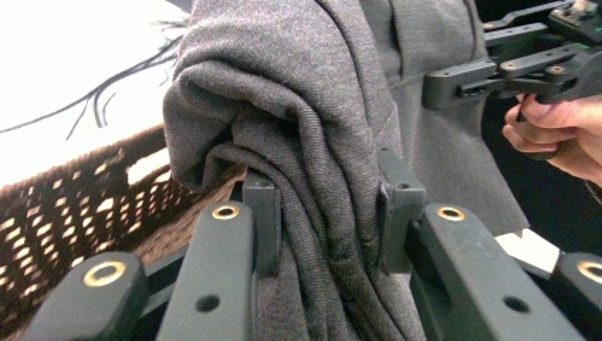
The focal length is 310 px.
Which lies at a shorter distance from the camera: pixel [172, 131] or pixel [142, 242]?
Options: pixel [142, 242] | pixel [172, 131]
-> pixel [172, 131]
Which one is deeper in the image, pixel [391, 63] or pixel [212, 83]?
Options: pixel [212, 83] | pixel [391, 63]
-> pixel [391, 63]
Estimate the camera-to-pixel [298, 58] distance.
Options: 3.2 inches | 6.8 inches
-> 3.2 inches
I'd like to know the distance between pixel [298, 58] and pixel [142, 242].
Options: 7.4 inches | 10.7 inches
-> 10.7 inches
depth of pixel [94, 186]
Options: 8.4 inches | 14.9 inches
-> 8.4 inches
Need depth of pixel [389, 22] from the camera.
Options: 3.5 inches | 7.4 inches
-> 7.4 inches
